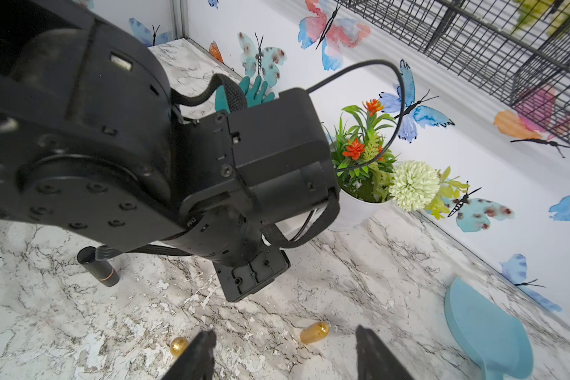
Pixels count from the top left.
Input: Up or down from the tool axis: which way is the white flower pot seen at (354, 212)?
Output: Move the gripper down.
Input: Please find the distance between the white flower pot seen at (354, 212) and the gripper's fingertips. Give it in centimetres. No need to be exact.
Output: Around 30 cm, I'd say.
